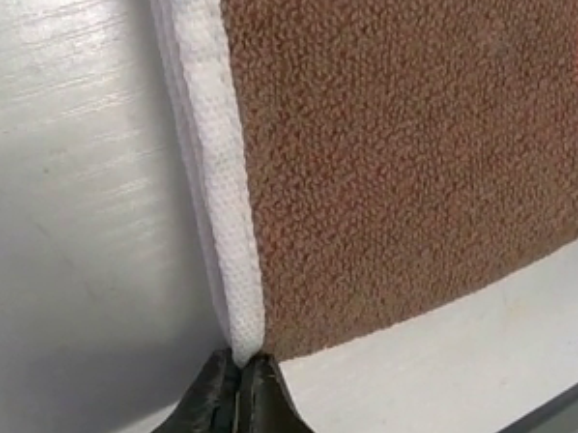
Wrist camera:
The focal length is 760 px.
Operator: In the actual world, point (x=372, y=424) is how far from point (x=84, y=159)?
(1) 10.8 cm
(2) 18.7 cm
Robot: (1)
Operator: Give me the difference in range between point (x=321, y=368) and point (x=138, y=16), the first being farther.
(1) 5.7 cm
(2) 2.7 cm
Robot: (1)
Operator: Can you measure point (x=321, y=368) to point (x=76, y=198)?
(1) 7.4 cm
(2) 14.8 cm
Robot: (1)
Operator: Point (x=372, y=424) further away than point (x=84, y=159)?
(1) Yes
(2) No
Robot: (1)
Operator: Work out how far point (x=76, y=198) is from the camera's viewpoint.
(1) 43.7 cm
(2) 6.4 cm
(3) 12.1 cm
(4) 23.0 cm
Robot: (3)
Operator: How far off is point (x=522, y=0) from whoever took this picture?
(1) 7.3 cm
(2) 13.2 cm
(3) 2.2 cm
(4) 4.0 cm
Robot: (2)
